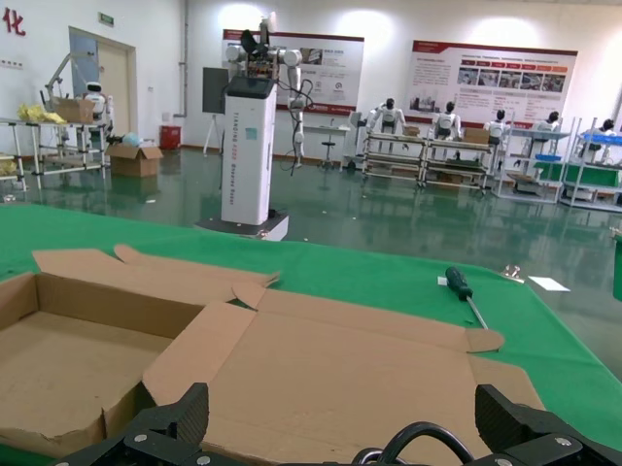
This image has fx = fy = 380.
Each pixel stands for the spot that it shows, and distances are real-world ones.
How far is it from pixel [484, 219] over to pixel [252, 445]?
15.3 feet.
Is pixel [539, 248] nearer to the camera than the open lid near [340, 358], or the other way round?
The open lid near [340, 358].
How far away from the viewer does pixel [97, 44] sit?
18.0 feet.
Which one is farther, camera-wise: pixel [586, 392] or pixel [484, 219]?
Pixel [484, 219].
